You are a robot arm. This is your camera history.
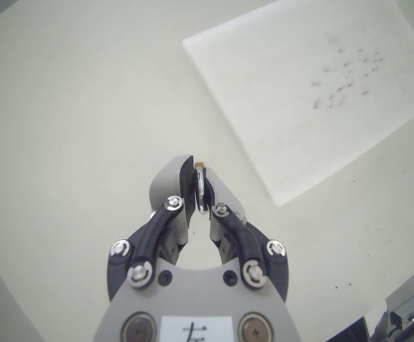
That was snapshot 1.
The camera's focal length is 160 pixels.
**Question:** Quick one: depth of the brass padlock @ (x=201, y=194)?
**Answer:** ~107 millimetres

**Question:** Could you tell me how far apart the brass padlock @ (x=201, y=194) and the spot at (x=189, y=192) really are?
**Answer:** ~11 millimetres

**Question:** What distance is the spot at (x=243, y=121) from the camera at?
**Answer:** ~160 millimetres

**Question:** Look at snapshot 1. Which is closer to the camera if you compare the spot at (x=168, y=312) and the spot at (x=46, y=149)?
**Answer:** the spot at (x=168, y=312)

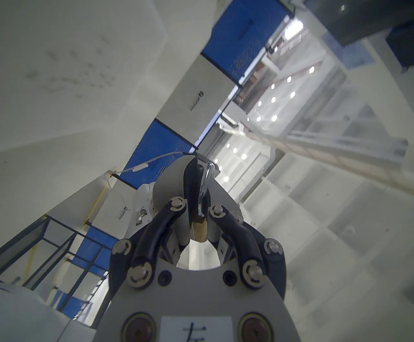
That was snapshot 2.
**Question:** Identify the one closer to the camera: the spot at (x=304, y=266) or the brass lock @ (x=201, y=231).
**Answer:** the brass lock @ (x=201, y=231)

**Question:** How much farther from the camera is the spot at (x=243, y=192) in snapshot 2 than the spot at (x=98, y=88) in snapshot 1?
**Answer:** 5754 millimetres

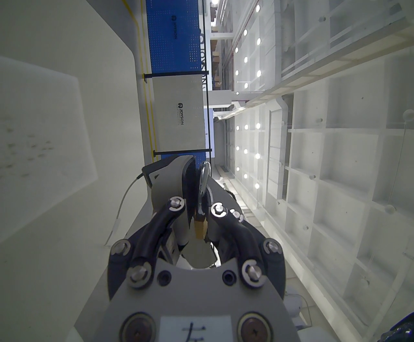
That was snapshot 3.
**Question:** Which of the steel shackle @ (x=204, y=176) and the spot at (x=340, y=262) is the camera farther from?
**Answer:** the spot at (x=340, y=262)

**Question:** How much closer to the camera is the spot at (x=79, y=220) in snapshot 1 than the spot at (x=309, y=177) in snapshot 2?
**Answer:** 4029 millimetres

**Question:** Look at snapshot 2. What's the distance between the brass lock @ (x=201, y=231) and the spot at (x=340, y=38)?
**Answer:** ~3100 millimetres

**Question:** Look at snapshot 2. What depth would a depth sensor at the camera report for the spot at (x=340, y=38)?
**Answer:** ~1823 millimetres

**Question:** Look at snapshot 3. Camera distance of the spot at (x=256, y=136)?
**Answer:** ~6409 millimetres

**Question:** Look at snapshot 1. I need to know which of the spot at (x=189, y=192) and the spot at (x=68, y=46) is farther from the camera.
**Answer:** the spot at (x=68, y=46)

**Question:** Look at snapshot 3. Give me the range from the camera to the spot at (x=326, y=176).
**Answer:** ~3945 millimetres

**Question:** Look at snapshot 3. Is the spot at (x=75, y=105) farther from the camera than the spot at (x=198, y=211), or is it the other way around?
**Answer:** the spot at (x=75, y=105)

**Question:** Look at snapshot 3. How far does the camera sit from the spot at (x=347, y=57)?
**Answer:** ~2667 millimetres

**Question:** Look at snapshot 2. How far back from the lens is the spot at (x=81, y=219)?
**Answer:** ~2914 millimetres

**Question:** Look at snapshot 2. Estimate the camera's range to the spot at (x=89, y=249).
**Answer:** ~3312 millimetres

